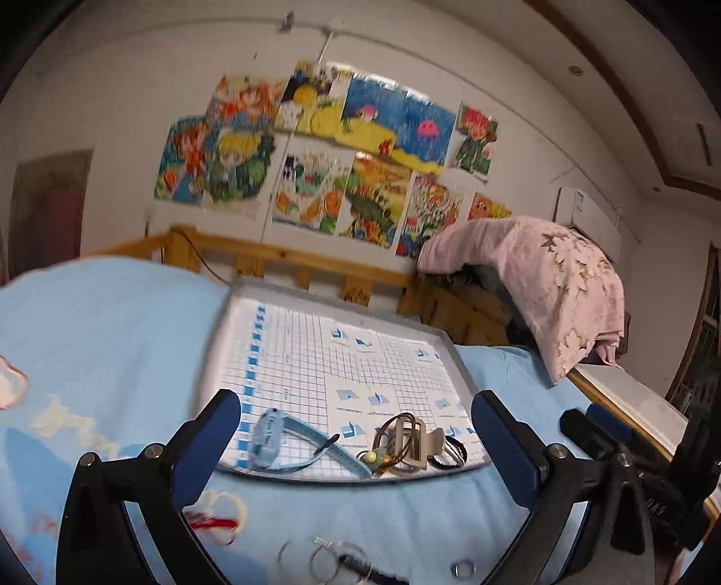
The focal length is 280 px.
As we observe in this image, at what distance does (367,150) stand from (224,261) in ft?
2.432

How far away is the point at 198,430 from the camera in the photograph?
72 mm

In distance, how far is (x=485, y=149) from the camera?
1.080 meters

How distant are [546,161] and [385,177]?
41.13 inches

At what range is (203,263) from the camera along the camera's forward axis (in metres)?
0.996

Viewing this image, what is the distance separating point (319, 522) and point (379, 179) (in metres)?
1.154

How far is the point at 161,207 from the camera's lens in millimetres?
904

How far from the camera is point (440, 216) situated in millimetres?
1171

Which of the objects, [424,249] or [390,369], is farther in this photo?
[424,249]

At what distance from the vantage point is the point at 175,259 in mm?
915

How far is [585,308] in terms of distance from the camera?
1.568 ft

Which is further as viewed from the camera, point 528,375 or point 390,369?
point 528,375

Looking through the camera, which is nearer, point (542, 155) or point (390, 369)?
point (390, 369)

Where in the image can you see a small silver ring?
[464,569]

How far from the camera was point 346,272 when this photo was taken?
112.9 cm

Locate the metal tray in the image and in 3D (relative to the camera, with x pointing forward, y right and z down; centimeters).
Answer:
[455,360], at (43.1, 16.3, 7.6)

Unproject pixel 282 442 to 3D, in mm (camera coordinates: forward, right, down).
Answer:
(219, -64, 113)

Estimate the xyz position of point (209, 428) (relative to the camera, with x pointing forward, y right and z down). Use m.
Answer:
(0.078, -0.049, 0.038)

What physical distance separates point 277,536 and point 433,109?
142.4 centimetres

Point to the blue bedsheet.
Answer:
(113,324)
